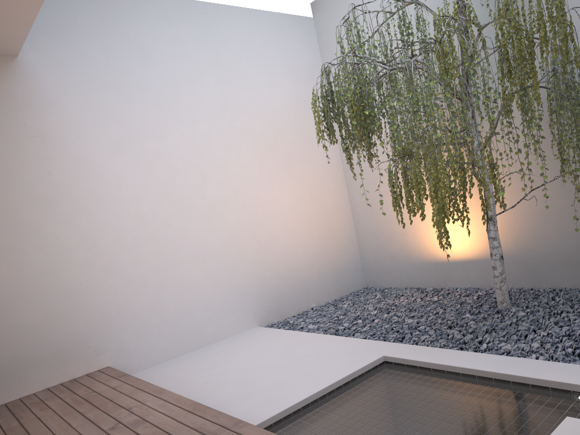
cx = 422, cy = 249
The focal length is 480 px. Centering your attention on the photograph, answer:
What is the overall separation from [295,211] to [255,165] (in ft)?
2.10

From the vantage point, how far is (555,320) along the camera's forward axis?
3368 mm

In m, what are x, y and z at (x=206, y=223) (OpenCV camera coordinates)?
(-2.06, -0.25, 4.50)

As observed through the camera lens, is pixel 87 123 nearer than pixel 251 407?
No

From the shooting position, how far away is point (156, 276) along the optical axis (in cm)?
417

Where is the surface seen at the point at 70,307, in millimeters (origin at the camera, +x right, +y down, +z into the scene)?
(-2748, 453, 3713)

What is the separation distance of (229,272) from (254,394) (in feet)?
6.45

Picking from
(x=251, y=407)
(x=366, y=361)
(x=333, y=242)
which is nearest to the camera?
(x=251, y=407)

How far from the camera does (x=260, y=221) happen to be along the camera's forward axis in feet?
16.1

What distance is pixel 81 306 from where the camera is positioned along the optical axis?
3764mm

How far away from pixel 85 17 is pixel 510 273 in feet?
13.8

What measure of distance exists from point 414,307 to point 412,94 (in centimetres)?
214

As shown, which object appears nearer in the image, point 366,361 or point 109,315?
point 366,361

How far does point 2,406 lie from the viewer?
3350mm

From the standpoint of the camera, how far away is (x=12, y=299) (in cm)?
346

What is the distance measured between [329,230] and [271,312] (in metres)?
1.16

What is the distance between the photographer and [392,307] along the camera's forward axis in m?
4.65

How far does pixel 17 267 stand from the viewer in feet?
11.4

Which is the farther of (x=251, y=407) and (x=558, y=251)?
(x=558, y=251)

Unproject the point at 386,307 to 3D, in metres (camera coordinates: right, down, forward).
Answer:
(-0.36, 0.58, 4.72)

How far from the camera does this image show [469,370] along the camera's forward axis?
2766 millimetres

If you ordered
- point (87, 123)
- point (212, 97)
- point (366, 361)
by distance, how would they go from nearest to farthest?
point (366, 361) → point (87, 123) → point (212, 97)

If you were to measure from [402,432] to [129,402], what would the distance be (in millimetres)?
1793
